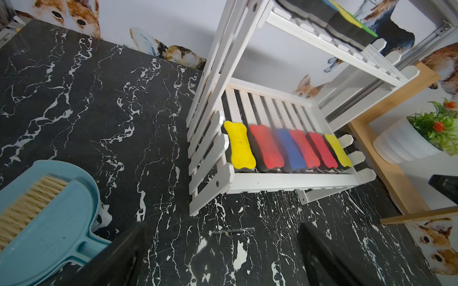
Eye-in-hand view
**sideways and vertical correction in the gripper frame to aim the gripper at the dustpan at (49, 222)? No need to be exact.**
22 cm left / 9 cm down

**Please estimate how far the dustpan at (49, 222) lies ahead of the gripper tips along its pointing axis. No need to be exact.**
7 cm

